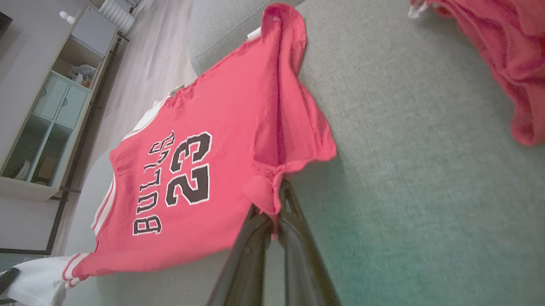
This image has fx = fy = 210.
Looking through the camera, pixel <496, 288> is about 103 mm away.
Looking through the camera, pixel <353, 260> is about 141 mm away.
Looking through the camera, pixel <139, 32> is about 2266 mm away.
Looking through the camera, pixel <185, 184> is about 250 mm away.
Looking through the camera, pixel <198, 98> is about 315 mm away.
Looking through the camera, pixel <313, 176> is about 172 mm away.
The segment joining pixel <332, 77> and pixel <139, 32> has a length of 2960 mm.
